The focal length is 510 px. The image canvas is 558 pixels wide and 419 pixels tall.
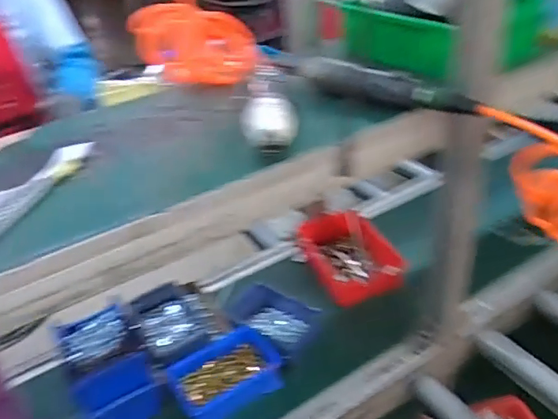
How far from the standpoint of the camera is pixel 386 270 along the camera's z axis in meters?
0.879

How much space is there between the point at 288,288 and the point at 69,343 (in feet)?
1.292

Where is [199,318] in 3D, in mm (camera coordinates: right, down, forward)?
(-134, 185, 869)

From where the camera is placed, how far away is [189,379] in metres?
0.759

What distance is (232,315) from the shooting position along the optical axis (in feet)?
2.893

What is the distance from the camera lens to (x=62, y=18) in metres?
1.301

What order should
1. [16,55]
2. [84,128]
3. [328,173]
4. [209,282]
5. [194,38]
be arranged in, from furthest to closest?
[16,55], [209,282], [194,38], [84,128], [328,173]

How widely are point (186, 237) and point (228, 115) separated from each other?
21.4 cm

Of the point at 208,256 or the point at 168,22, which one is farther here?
the point at 208,256

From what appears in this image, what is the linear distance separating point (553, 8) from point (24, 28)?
1.184m

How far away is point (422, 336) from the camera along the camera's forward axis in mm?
823

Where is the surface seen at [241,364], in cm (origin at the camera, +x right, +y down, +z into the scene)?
(-5.8, 23.9, 79.2)

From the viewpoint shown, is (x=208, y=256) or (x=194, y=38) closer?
(x=194, y=38)

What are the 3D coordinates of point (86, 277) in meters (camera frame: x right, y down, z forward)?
(-0.173, 0.061, 0.463)

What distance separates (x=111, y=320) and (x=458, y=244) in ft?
1.724

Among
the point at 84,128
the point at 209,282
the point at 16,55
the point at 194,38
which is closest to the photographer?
the point at 84,128

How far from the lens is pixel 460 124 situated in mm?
614

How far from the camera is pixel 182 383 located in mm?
753

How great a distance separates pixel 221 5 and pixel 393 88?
0.375 metres

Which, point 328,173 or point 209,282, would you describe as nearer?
point 328,173

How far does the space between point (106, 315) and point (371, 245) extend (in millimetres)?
491

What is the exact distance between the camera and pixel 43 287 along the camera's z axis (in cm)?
44.8

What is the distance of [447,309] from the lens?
778 millimetres
